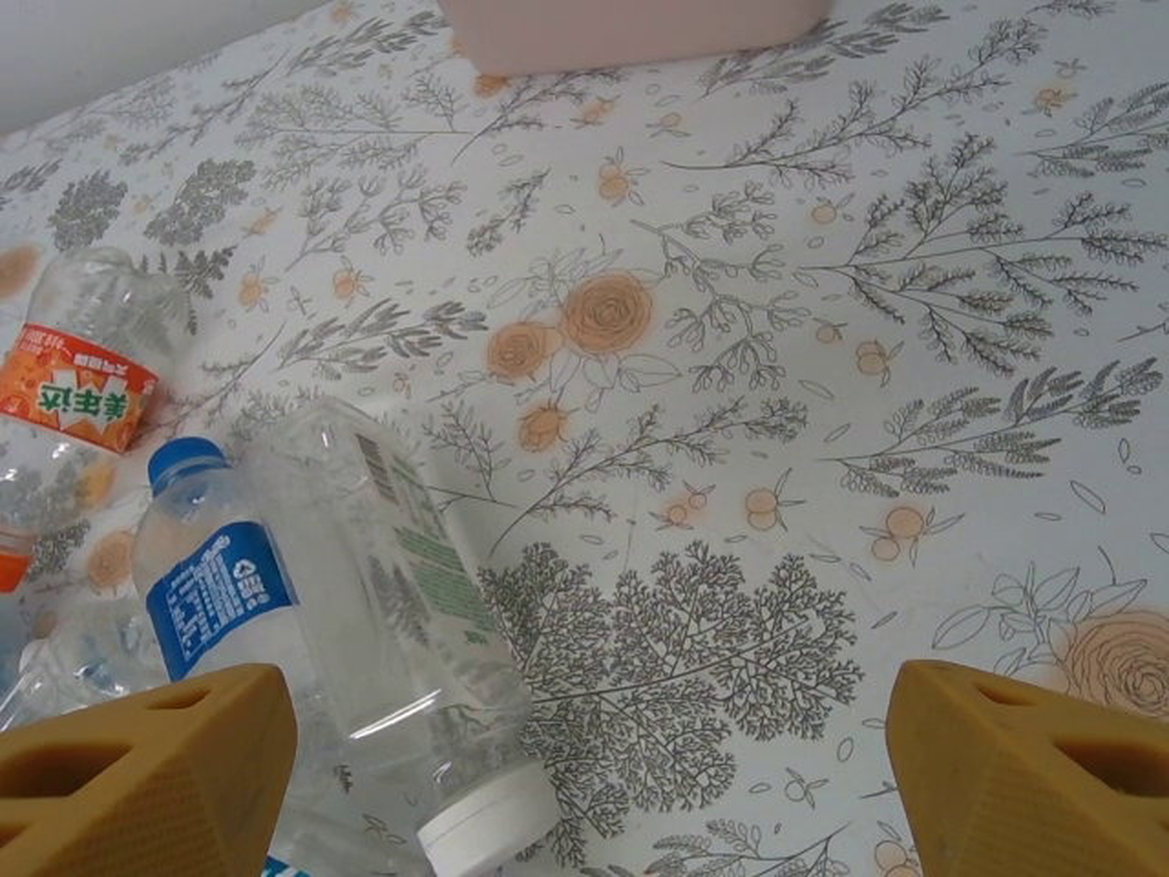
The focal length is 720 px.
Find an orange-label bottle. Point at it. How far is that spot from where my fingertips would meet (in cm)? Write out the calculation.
Where the fingertips would meet: at (590, 699), depth ≈ 9.4 cm
Orange-label bottle: at (66, 384), depth ≈ 31.0 cm
Forward = object depth − fingertip depth = 31.0 − 9.4 = 21.6 cm
Right of the fingertips ≈ -22.7 cm
Down from the fingertips ≈ -5.7 cm
Total distance = √(forward² + right² + down²) = √(21.6² + (-22.7)² + (-5.7)²) = 31.8 cm
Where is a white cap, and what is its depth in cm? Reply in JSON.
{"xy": [494, 823], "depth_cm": 19.8}
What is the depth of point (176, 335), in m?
0.373
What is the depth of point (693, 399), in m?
0.278
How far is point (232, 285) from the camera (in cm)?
37.5
